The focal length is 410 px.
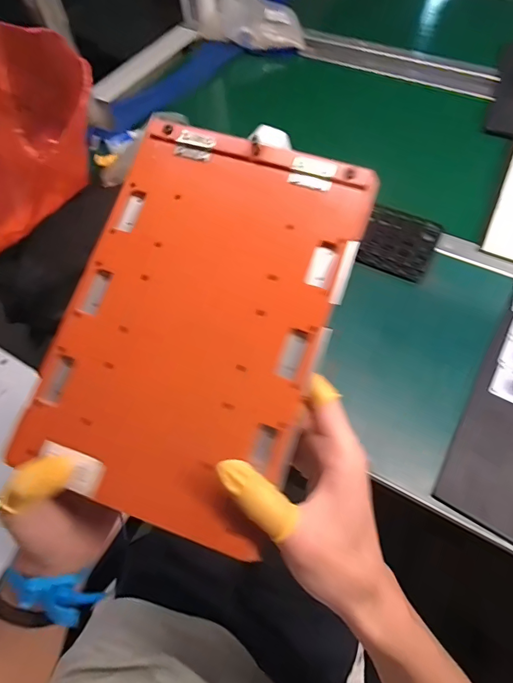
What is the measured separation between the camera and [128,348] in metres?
0.262

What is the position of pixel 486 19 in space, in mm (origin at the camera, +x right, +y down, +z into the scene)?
(653, -919, 1108)

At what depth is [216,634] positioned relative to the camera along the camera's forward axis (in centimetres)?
53.2

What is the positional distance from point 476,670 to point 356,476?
2.644 ft

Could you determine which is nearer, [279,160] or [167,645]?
[279,160]

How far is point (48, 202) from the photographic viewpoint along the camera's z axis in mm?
588

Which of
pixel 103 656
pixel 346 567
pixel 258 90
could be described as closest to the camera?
pixel 346 567

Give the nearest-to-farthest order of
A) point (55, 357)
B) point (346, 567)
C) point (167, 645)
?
point (346, 567) → point (55, 357) → point (167, 645)

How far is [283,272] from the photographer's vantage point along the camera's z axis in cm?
26.1

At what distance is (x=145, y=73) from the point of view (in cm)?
92.7

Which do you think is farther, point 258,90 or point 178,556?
point 258,90

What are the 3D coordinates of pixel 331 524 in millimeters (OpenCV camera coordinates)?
(42, 100, 231)

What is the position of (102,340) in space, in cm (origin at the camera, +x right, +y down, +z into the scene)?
(-9.6, -0.1, 26.3)

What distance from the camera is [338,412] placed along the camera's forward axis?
0.254m

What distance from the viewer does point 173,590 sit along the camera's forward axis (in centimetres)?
55.3

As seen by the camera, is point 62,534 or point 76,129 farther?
point 76,129

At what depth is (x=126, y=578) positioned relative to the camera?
54.8cm

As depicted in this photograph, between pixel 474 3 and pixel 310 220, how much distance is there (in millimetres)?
1337

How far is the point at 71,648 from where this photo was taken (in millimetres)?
519

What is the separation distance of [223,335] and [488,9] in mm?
1418

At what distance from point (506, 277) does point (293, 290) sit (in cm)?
45.8

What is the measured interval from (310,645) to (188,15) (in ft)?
4.209

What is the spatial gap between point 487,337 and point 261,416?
1.328 ft
